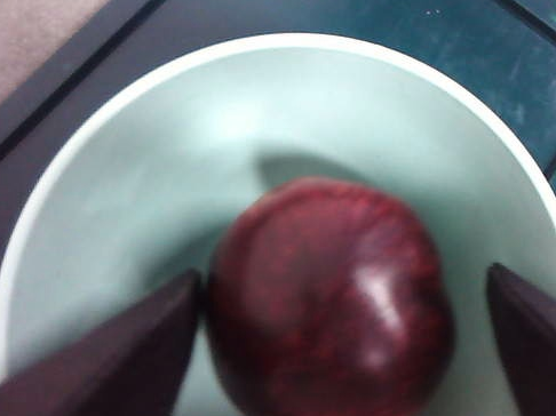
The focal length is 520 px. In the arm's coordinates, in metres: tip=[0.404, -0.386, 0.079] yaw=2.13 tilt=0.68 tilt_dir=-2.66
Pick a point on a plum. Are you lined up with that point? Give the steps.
Plum: pixel (331, 304)
Spot straight below the gripper: (350, 280)
Offset right in the image ≈ -0.005 m
Offset up in the image ≈ -0.006 m
Image right, in the arm's axes = (cos(yaw), sin(yaw)) = (cos(2.13), sin(2.13)) = (-0.531, 0.848)
Image up, in the arm's axes = (-sin(yaw), cos(yaw)) = (-0.848, -0.531)
Move = offset right × image right + offset up × image up = -0.005 × (-0.531, 0.848) + (-0.006) × (-0.848, -0.531) = (0.008, -0.001) m
Goal = tip + move = (0.404, -0.386) + (0.008, -0.001) = (0.412, -0.387) m
Length of the move = √(0.008² + (-0.001)²) = 0.008 m
Lined up (within 0.02 m)? 0.008 < 0.02, so yes
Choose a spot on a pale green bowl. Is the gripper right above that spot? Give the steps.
Pale green bowl: pixel (314, 109)
Spot straight below the gripper: (350, 280)
Offset right in the image ≈ -0.009 m
Offset up in the image ≈ 0.047 m
Image right, in the arm's axes = (cos(yaw), sin(yaw)) = (cos(2.13), sin(2.13)) = (-0.531, 0.848)
Image up, in the arm's axes = (-sin(yaw), cos(yaw)) = (-0.848, -0.531)
Move = offset right × image right + offset up × image up = -0.009 × (-0.531, 0.848) + 0.047 × (-0.848, -0.531) = (-0.035, -0.033) m
Goal = tip + move = (0.404, -0.386) + (-0.035, -0.033) = (0.369, -0.419) m
Length of the move = √((-0.035)² + (-0.033)²) = 0.048 m
Lined up (within 0.02 m)? 0.048 ≥ 0.02, so no
